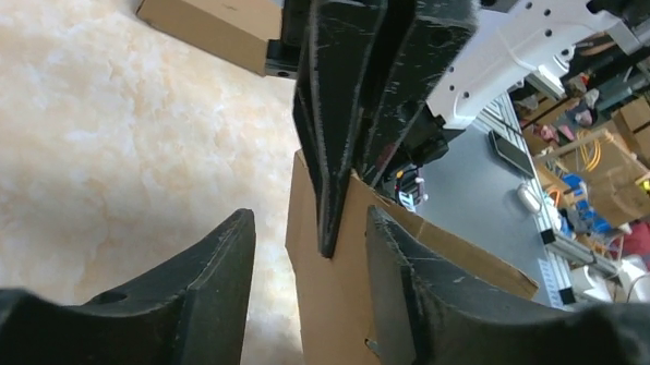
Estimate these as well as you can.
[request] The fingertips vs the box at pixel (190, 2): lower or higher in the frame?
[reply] In the frame, the fingertips appear lower than the box at pixel (190, 2).
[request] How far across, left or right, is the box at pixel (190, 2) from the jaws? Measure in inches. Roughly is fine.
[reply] Roughly 5 inches left for the box at pixel (190, 2).
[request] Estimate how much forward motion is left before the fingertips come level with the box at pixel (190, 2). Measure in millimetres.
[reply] 376 millimetres more.
